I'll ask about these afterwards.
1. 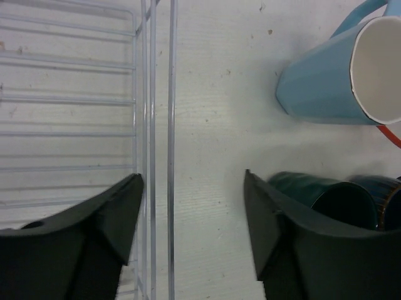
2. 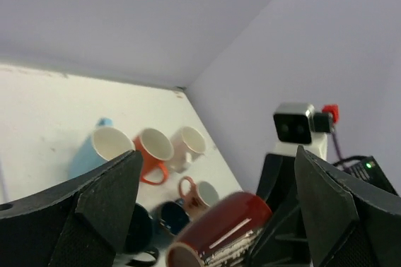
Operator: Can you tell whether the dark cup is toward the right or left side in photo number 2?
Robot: Left
